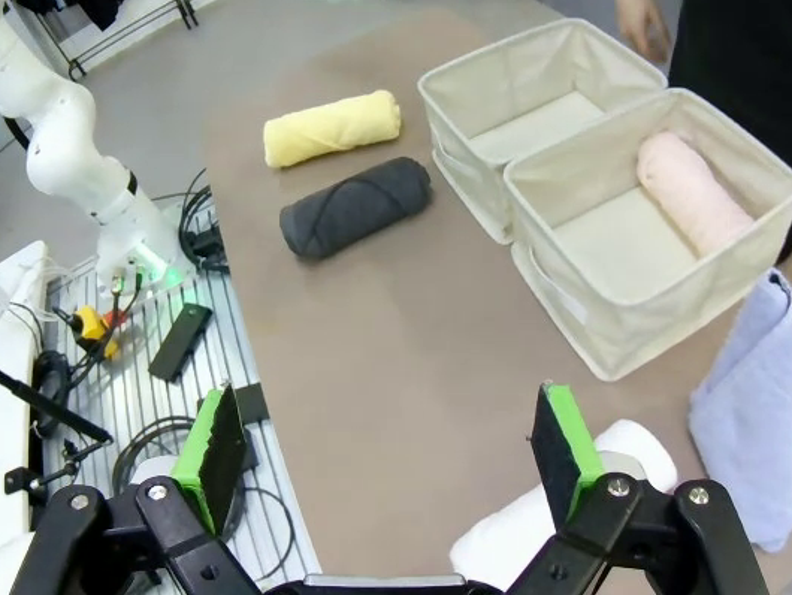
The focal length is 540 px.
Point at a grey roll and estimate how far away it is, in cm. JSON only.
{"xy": [350, 210], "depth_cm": 71.4}
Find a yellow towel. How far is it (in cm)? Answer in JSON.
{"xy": [350, 123], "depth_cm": 83.4}
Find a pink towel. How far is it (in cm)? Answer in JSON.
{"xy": [676, 172], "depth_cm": 58.4}
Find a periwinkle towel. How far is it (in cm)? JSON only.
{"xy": [744, 407], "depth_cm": 38.1}
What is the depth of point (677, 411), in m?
0.492
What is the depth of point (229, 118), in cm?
105.3
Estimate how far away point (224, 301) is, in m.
0.954
